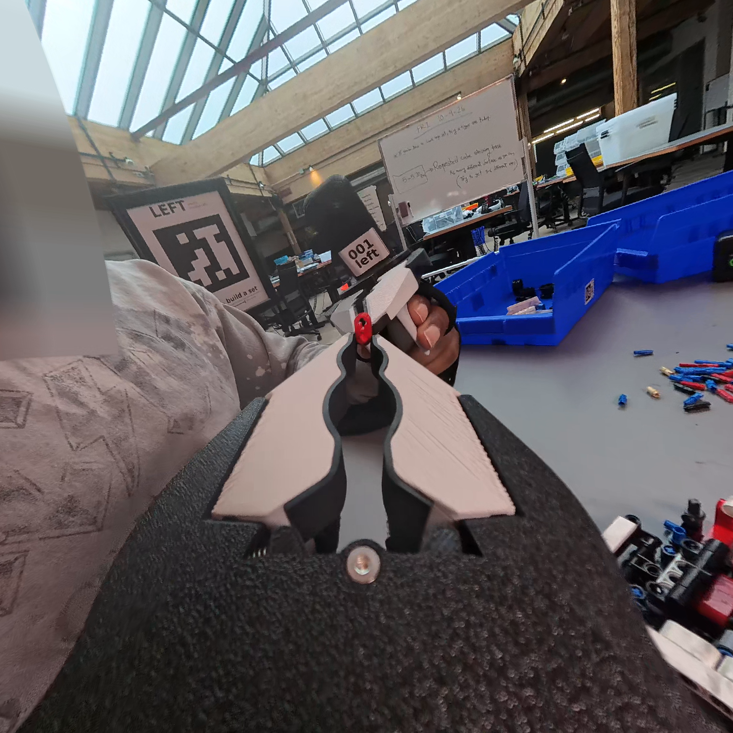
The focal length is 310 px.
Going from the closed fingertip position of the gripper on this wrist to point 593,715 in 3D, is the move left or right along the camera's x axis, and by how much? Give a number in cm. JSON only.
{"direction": "right", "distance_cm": 2.8}

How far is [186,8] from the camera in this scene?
15.217 ft

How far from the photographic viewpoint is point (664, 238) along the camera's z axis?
445 millimetres

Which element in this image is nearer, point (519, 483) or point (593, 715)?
point (593, 715)

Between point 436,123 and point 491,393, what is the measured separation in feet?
7.921

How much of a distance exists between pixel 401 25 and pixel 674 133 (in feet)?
12.044

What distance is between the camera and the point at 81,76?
421.1cm

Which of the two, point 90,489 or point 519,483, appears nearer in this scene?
point 519,483

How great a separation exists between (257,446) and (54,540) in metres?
0.196

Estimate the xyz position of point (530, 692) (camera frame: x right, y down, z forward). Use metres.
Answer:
(0.021, 0.042, 0.039)

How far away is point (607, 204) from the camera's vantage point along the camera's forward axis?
275.2 centimetres

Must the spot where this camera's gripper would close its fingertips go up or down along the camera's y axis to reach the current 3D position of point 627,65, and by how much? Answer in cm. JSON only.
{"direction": "up", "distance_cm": 375.9}

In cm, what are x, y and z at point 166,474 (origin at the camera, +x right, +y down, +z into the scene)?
(-15.6, 8.4, 24.0)

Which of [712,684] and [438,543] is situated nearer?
[438,543]

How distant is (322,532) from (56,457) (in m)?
0.187

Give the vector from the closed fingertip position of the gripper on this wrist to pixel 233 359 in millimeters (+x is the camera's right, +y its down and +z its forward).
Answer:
(-179, 5, 260)

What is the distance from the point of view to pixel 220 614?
0.046m

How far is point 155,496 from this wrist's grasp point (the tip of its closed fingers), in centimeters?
20.7

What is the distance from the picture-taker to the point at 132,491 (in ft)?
0.706

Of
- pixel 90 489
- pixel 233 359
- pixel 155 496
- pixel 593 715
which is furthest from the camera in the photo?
pixel 233 359

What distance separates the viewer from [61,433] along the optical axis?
0.194 metres

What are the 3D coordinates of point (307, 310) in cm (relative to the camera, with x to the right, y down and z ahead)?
(-76.2, -72.7, 397.1)

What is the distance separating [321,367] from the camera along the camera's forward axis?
108 millimetres

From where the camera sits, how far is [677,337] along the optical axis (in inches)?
13.65

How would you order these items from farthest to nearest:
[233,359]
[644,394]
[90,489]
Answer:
[233,359]
[644,394]
[90,489]

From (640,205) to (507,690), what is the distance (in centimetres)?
83.2

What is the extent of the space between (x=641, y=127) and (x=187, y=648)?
4.971m
